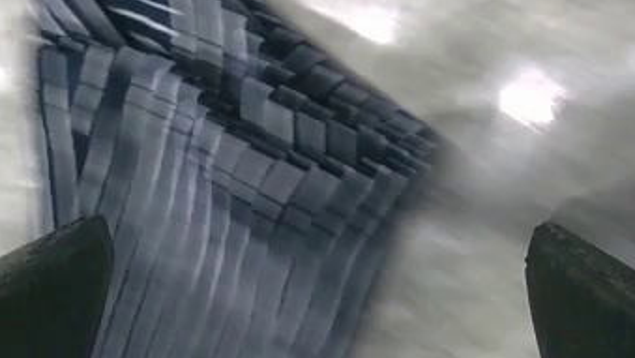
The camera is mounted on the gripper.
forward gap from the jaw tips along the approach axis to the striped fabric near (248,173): 26 mm
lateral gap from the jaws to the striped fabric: 17 mm to the left
